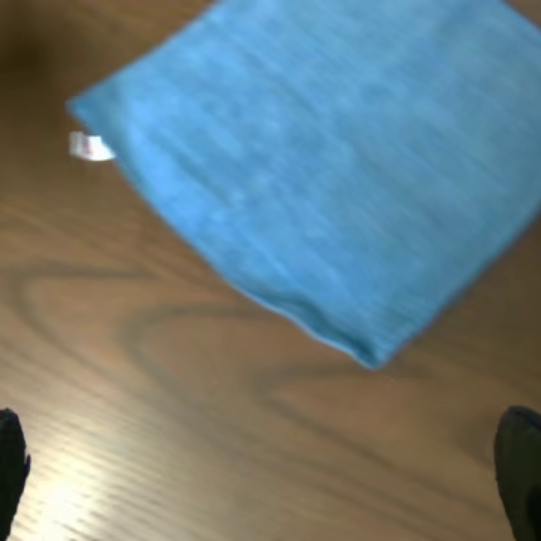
> What about the blue cloth at <349, 136>, within 51 cm of the jaw tips?
Yes
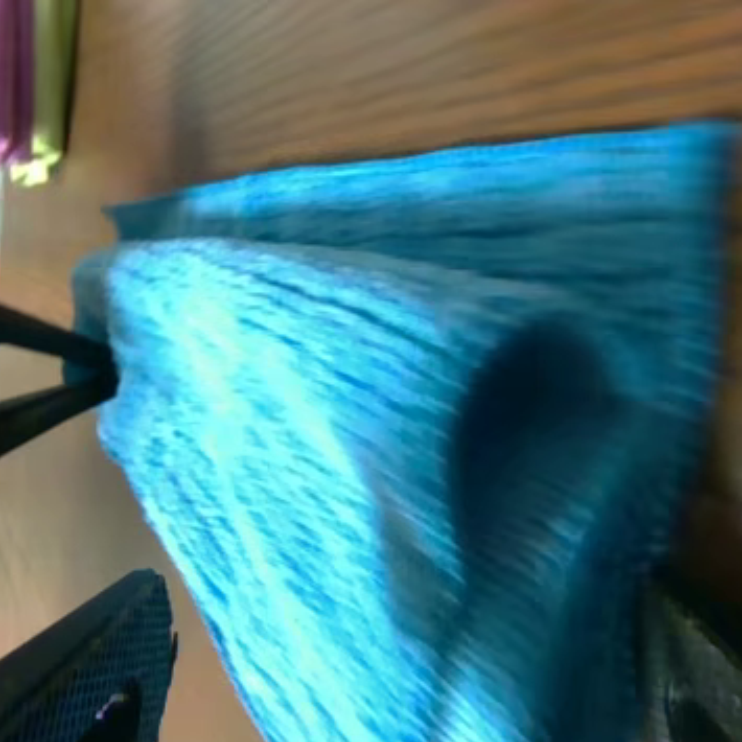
> What about the blue cloth at <408, 331>, within 2 cm of the jaw tips?
No
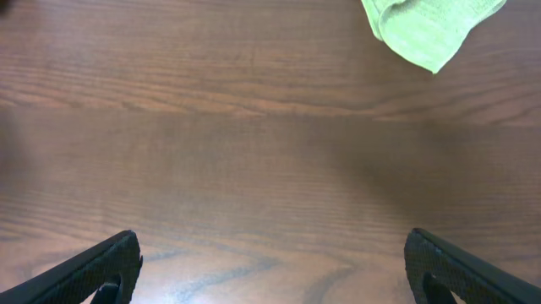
> What about the yellow-green cloth at <423, 26>, within 80 cm of the jaw tips?
Yes
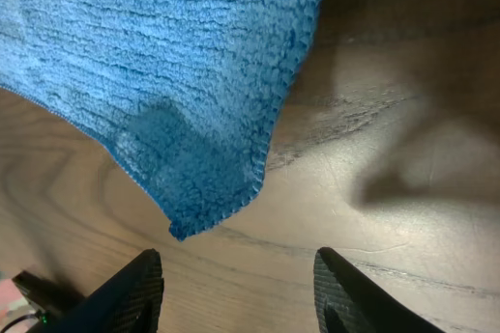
> What about the blue cloth at <161, 63>, within 20 cm of the jaw tips?
Yes
